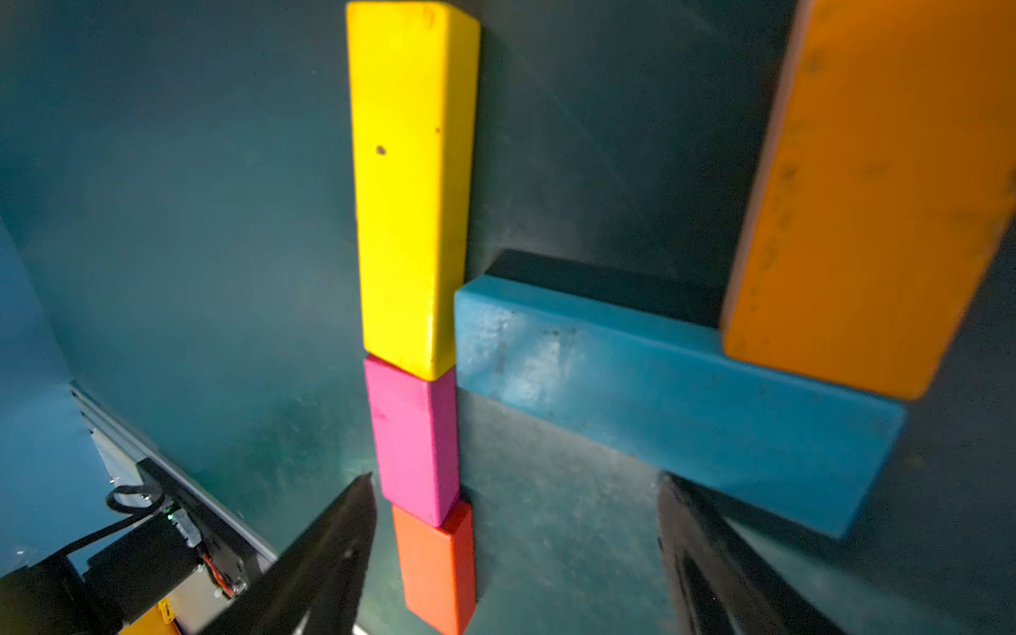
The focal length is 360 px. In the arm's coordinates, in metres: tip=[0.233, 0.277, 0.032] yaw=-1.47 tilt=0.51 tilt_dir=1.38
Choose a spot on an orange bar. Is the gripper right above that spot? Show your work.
Orange bar: at (883, 197)
Where the gripper would land: (545, 449)
Gap right in the picture ~ 0.058 m
Gap up in the picture ~ 0.077 m
Picture right, in the arm's axes = (cos(yaw), sin(yaw)) = (cos(-1.47), sin(-1.47)) = (0.101, -0.995)
Picture up, in the arm's axes = (-sin(yaw), cos(yaw)) = (0.995, 0.101)
Move = gap right * picture right + gap up * picture up = 0.058 * (0.101, -0.995) + 0.077 * (0.995, 0.101) = (0.082, -0.050) m
Goal = tip + move = (0.233, 0.277) + (0.082, -0.050) = (0.315, 0.227) m
Length of the move = sqrt(0.082**2 + (-0.050)**2) = 0.096 m
Lined up (within 0.02 m)? 0.096 >= 0.02, so no
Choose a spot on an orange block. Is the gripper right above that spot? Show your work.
Orange block: at (435, 552)
Where the gripper would land: (545, 449)
Gap right in the picture ~ -0.038 m
Gap up in the picture ~ -0.050 m
Picture right, in the arm's axes = (cos(yaw), sin(yaw)) = (cos(-1.47), sin(-1.47)) = (0.101, -0.995)
Picture up, in the arm's axes = (-sin(yaw), cos(yaw)) = (0.995, 0.101)
Move = gap right * picture right + gap up * picture up = -0.038 * (0.101, -0.995) + (-0.050) * (0.995, 0.101) = (-0.054, 0.033) m
Goal = tip + move = (0.233, 0.277) + (-0.054, 0.033) = (0.179, 0.310) m
Length of the move = sqrt((-0.054)**2 + 0.033**2) = 0.063 m
Lined up (within 0.02 m)? 0.063 >= 0.02, so no
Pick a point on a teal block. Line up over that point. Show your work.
Teal block: at (626, 375)
Where the gripper would land: (545, 449)
Gap right in the picture ~ 0.024 m
Gap up in the picture ~ 0.040 m
Picture right, in the arm's axes = (cos(yaw), sin(yaw)) = (cos(-1.47), sin(-1.47)) = (0.101, -0.995)
Picture up, in the arm's axes = (-sin(yaw), cos(yaw)) = (0.995, 0.101)
Move = gap right * picture right + gap up * picture up = 0.024 * (0.101, -0.995) + 0.040 * (0.995, 0.101) = (0.042, -0.020) m
Goal = tip + move = (0.233, 0.277) + (0.042, -0.020) = (0.275, 0.257) m
Length of the move = sqrt(0.042**2 + (-0.020)**2) = 0.047 m
Lined up before moving (within 0.02 m)? 0.047 >= 0.02, so no
